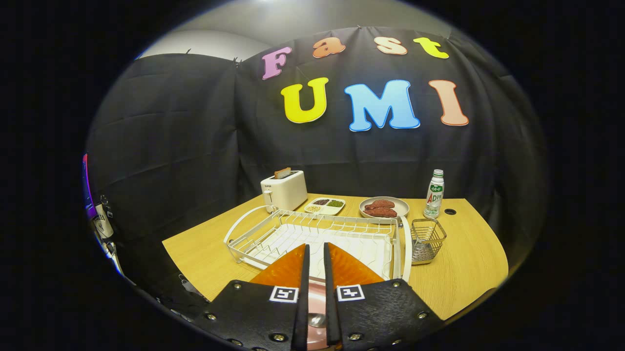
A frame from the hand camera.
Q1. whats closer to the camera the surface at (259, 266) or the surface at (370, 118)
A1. surface at (259, 266)

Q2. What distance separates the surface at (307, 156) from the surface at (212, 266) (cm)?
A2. 76.1

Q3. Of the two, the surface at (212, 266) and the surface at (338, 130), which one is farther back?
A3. surface at (338, 130)

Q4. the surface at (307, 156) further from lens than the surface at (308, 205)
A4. Yes.

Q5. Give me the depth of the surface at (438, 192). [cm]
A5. 42.6

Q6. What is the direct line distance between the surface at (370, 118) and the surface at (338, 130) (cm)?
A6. 18.1

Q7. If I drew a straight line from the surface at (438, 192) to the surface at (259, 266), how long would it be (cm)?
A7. 59.0

